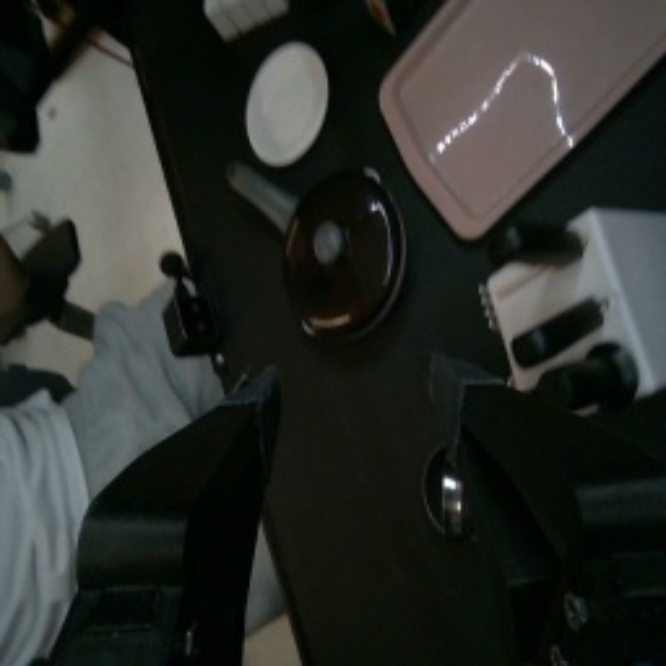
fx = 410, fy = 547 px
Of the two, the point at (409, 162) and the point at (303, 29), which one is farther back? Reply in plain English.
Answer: The point at (303, 29) is the more distant one.
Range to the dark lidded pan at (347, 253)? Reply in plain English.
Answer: 35.2 cm or so.
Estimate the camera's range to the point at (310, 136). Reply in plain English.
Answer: Around 42.7 cm.
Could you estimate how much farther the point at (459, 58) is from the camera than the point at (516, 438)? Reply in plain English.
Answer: 28.6 cm.
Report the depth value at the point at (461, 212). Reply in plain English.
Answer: 35.1 cm or so.
